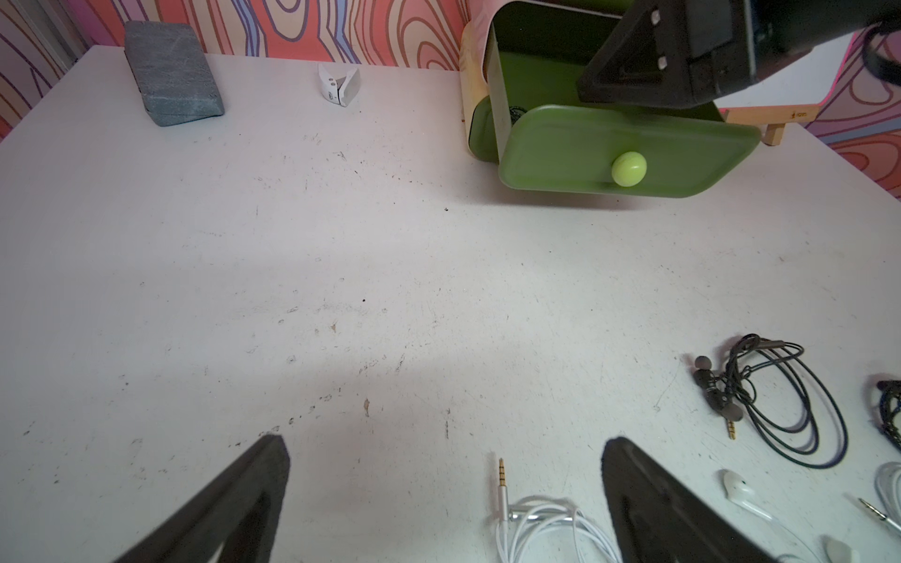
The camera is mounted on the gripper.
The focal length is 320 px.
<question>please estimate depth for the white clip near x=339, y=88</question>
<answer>approx. 15.5 inches</answer>
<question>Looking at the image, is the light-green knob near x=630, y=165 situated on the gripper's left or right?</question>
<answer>right</answer>
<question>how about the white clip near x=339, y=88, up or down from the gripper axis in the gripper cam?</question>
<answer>up</answer>
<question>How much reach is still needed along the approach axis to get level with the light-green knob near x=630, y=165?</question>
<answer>approx. 7.2 inches</answer>
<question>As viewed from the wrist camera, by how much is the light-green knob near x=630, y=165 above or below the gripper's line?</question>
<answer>up 2.0 inches</answer>
